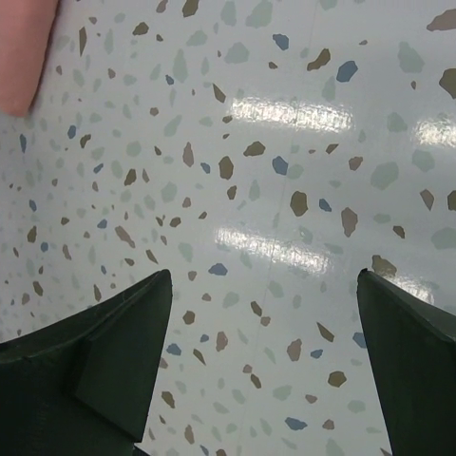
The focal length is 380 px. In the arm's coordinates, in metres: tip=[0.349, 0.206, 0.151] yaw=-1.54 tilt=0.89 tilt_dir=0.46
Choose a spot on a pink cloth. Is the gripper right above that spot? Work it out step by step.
Pink cloth: pixel (0, 33)
Going straight down, the gripper lands at: (353, 242)
Offset right in the image ≈ -0.352 m
Offset up in the image ≈ 0.200 m
Image right, in the arm's axes = (cos(yaw), sin(yaw)) = (cos(-1.54), sin(-1.54)) = (0.031, -1.000)
Image up, in the arm's axes = (-sin(yaw), cos(yaw)) = (1.000, 0.031)
Move = offset right * image right + offset up * image up = -0.352 * (0.031, -1.000) + 0.200 * (1.000, 0.031) = (0.189, 0.358) m
Goal = tip + move = (0.349, 0.206) + (0.189, 0.358) = (0.538, 0.564) m
Length of the move = sqrt(0.189^2 + 0.358^2) = 0.405 m
Lined up (within 0.02 m)? 0.405 >= 0.02, so no
